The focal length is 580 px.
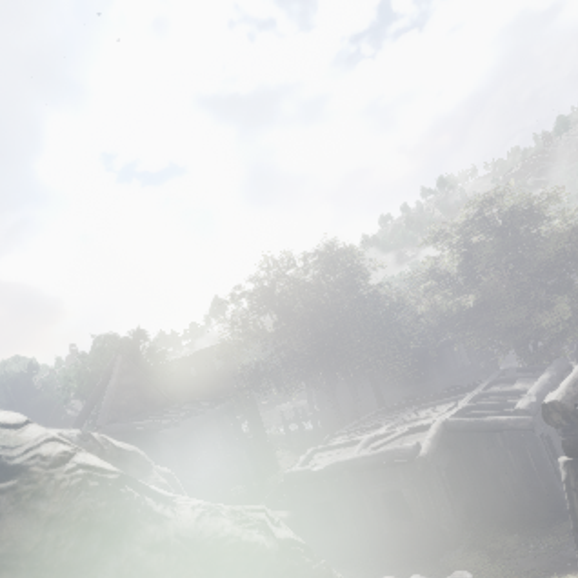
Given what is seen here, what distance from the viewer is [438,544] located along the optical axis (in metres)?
15.8

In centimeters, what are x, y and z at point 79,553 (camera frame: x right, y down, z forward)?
(-44, 56, 109)

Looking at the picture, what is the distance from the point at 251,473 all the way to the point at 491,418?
73.4ft

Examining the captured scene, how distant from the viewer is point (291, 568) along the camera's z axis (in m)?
1.64

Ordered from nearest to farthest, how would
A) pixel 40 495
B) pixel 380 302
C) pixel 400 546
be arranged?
pixel 40 495 < pixel 400 546 < pixel 380 302

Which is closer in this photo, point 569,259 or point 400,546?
point 400,546

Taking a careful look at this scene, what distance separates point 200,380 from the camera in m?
46.5

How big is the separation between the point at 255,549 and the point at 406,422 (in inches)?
780

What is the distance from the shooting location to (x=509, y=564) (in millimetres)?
14032

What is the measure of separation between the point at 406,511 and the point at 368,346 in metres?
16.0

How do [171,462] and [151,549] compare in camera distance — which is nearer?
[151,549]

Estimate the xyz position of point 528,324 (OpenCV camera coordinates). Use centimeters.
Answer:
(963, 181, 2623)

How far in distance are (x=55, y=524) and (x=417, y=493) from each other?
16.4m

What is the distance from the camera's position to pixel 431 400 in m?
25.2

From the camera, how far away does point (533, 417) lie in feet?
56.6

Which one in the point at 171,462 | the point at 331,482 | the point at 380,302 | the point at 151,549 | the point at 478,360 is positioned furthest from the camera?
the point at 478,360

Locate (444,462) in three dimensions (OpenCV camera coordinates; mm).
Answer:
(4368, 5077, 16934)

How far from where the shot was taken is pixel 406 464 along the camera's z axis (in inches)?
642

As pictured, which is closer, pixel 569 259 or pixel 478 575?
pixel 478 575

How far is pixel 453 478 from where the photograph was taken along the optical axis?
17.3 m

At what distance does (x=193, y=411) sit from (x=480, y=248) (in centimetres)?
1508

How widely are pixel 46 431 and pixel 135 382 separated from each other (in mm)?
27252

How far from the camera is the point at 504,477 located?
17268 mm
